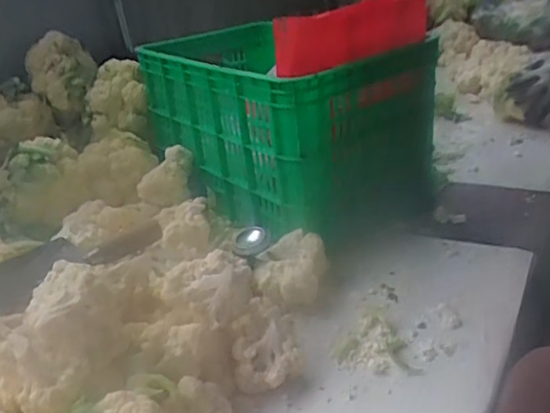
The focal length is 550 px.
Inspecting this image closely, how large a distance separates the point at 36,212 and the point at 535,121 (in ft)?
3.569

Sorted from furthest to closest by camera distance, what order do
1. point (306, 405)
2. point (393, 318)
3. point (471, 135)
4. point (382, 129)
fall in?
point (471, 135), point (382, 129), point (393, 318), point (306, 405)

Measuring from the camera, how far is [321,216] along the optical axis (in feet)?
3.023

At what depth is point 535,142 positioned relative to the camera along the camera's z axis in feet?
3.955

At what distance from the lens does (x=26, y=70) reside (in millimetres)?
1128

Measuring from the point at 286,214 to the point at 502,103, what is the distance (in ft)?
2.330

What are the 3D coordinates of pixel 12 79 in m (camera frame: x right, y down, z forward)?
(-0.530, -0.256, 1.120)

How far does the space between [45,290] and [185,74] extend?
1.589ft

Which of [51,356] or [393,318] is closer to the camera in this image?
[51,356]

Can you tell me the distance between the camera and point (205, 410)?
0.585m

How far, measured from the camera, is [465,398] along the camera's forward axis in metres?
0.610

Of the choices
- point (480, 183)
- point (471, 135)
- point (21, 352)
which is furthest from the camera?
point (471, 135)

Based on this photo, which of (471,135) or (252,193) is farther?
(471,135)

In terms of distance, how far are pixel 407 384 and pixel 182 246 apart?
33.5cm

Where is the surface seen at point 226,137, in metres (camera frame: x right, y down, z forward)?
(-0.082, -0.117, 0.934)

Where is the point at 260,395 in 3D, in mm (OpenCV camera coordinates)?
(-17, 220, 646)

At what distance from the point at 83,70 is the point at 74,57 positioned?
3.3 cm

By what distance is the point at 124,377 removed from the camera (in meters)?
0.605

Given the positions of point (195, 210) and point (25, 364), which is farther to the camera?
point (195, 210)

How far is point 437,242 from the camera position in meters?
0.913

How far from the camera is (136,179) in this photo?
1.065 m

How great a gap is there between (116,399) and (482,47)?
164.7 centimetres

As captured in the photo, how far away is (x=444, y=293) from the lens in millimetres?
767
